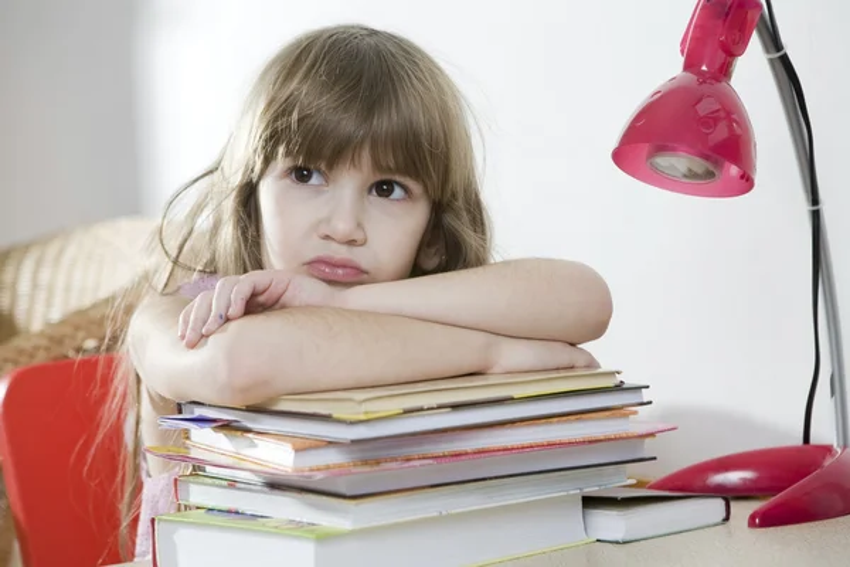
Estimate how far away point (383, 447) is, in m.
1.149
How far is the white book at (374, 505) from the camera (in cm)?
115.3
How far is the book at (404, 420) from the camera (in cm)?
115.2
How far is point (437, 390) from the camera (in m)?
1.145
